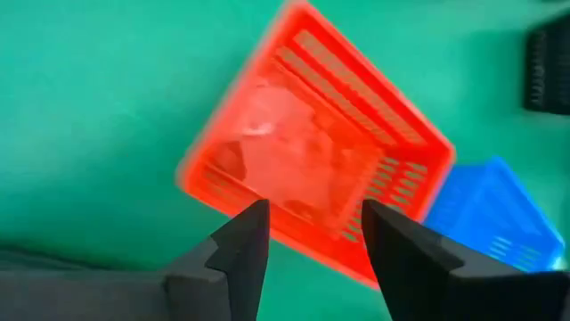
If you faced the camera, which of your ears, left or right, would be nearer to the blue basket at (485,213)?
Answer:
left
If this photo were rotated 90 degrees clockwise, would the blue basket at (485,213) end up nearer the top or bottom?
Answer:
bottom
